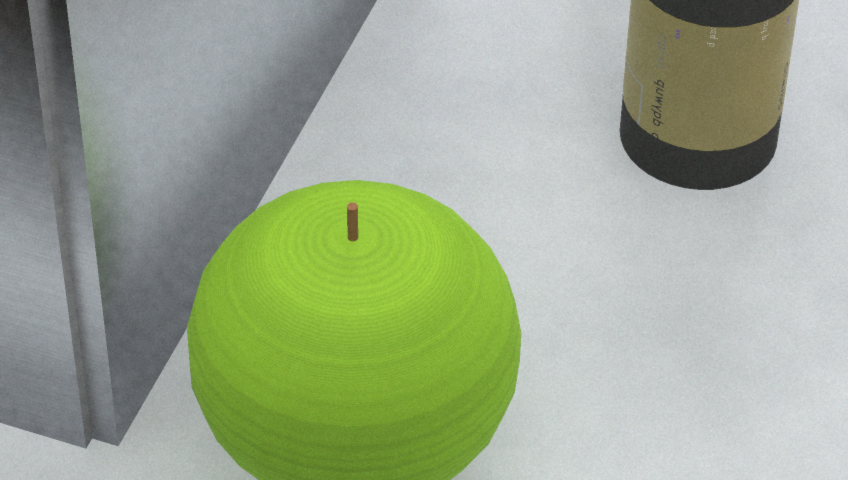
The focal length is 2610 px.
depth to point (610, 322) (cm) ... 67.9
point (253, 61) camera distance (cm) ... 67.1
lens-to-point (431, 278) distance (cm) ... 59.4
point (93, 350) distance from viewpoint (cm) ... 62.4
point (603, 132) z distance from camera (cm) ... 72.8
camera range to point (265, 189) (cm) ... 71.0
